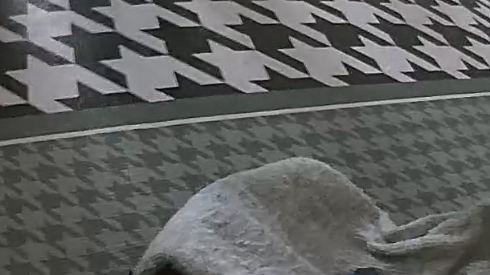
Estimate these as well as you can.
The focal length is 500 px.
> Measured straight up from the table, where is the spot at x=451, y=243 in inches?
1.0 inches
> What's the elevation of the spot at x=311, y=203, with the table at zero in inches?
0.8 inches
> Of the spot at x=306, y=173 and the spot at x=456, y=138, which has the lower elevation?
The spot at x=456, y=138
